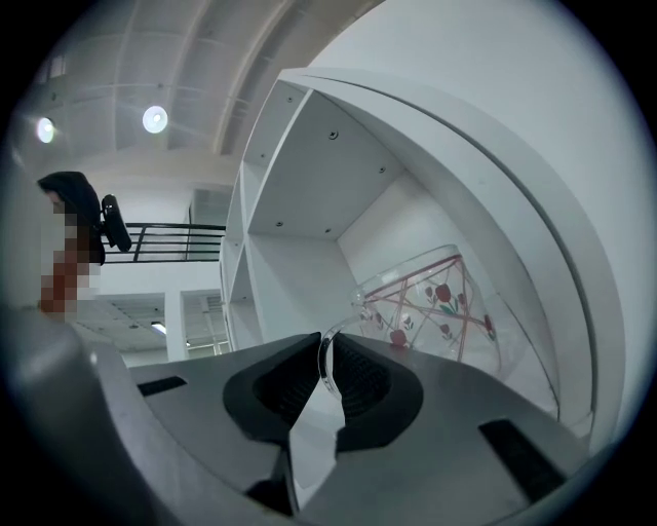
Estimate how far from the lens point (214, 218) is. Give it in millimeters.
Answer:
3280mm
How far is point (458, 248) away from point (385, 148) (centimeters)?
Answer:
20.5cm
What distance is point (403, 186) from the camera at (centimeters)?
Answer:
28.1cm
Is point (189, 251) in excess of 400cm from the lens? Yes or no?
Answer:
no
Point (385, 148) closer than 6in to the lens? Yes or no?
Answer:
no
